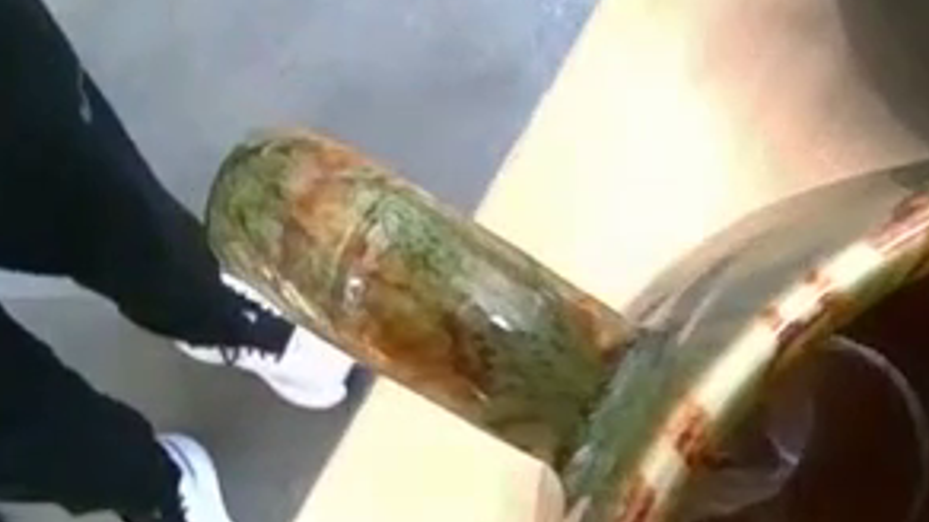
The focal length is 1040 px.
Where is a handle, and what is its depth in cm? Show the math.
Location: (370, 262)
Opposite edges: (364, 362), (454, 212)
Span in pixels = √((454 − 364)² + (362 − 212)²) = 175 px
Real span ≈ 1.8 cm
Depth = focal length × real span ÷ span in pixels = 1040 × 1.8 ÷ 175 = 10.7 cm
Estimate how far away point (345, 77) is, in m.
1.314
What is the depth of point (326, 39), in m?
1.338
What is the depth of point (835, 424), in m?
0.156
